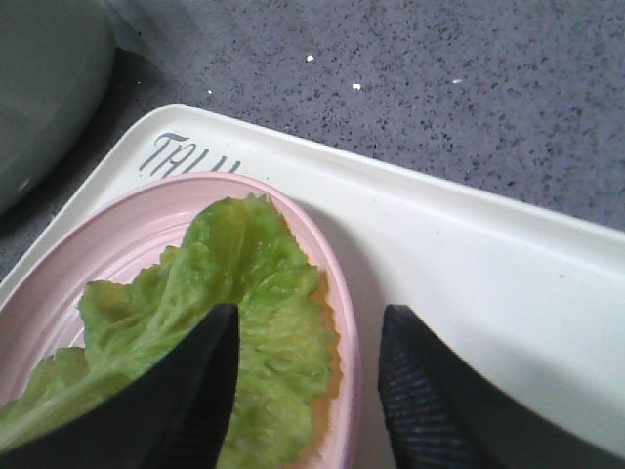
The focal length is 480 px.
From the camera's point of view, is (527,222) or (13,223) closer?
(527,222)

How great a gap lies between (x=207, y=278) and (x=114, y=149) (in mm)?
147

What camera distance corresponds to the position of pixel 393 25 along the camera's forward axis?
0.852ft

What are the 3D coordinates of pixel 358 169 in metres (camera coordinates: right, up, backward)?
(0.020, 0.023, -0.208)

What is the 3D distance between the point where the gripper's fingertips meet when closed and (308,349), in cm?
4.8

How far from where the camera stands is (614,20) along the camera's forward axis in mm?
195

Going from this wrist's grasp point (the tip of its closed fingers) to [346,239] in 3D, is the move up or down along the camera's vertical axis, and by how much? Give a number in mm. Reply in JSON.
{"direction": "up", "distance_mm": 23}

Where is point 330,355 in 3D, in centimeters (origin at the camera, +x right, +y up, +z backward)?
(0.6, -4.5, -16.4)

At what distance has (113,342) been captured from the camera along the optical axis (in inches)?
7.86

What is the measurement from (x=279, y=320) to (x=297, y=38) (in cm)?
19.3

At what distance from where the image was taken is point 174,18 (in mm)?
397

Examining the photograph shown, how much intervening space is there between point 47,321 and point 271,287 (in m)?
0.13

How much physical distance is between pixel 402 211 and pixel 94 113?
0.835 ft

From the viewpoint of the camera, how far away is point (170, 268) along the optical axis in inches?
8.52

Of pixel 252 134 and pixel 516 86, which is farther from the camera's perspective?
pixel 252 134

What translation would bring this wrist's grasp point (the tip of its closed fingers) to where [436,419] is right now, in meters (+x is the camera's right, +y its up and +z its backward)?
(0.020, -0.002, 0.041)

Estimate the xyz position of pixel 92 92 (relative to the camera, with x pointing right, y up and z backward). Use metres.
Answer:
(-0.150, 0.089, -0.330)

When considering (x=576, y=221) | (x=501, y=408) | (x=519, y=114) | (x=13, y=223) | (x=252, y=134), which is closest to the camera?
(x=501, y=408)

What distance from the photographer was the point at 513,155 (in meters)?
0.18

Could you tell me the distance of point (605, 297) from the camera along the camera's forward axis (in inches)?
5.51

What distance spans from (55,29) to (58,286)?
0.17 meters

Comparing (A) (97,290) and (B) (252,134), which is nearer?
(A) (97,290)

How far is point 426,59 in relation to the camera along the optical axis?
233mm

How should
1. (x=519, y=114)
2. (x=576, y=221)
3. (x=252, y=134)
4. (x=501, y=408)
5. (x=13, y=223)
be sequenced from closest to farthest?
1. (x=501, y=408)
2. (x=576, y=221)
3. (x=519, y=114)
4. (x=252, y=134)
5. (x=13, y=223)

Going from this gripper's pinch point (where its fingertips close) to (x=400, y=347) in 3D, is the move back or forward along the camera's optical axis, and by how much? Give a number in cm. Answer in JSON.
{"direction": "back", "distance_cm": 2.0}

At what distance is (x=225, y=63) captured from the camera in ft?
1.06
